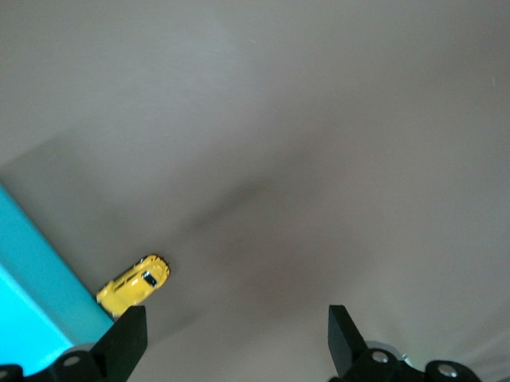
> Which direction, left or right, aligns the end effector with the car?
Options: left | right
left
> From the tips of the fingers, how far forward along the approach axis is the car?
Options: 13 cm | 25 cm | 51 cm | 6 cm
25 cm
